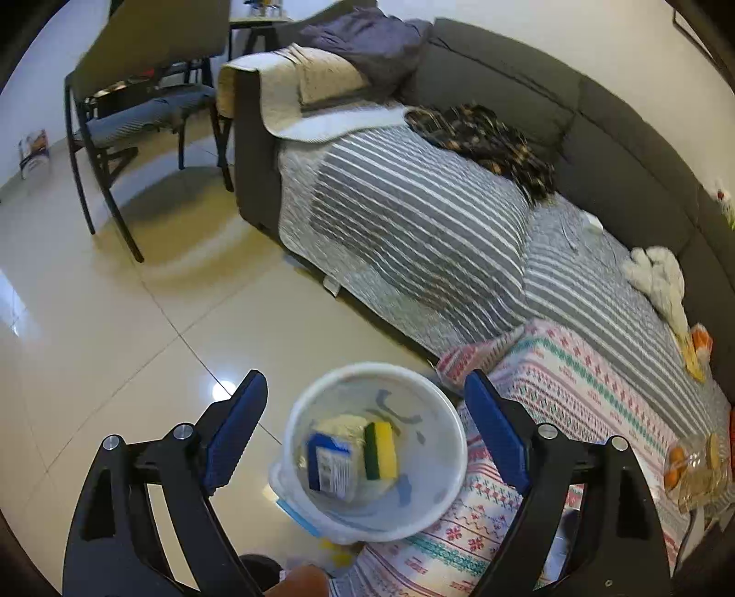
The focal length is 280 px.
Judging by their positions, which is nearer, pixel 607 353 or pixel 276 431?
pixel 607 353

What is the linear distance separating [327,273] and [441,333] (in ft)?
0.983

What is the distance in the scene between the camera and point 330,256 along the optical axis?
630 mm

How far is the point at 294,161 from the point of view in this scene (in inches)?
20.52

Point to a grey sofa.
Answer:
(597, 138)

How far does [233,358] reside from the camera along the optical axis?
0.570m

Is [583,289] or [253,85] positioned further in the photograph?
[253,85]

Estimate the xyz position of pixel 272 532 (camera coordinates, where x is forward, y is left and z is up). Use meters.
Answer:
(0.376, 0.179, -0.439)

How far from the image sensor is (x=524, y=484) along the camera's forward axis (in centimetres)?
5.7

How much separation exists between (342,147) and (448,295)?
338 millimetres

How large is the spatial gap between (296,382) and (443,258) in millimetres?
387

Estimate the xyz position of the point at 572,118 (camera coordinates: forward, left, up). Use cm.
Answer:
(55.1, -62.3, 55.2)

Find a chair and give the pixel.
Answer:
(138, 115)

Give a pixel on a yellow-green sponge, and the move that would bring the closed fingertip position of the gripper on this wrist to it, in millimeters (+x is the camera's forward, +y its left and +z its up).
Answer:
[380,450], offset (219, -19, -172)

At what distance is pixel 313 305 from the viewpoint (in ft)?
2.283

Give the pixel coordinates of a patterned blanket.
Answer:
[574,381]

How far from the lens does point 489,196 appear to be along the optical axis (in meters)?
0.450

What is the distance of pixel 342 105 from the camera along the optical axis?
1.971 feet

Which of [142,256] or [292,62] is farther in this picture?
[142,256]

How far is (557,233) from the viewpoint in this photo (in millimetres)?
489

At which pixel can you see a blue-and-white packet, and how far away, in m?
(329, 466), 0.302 m

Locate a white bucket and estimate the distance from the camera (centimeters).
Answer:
[299,413], 24.3 centimeters

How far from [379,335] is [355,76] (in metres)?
0.687
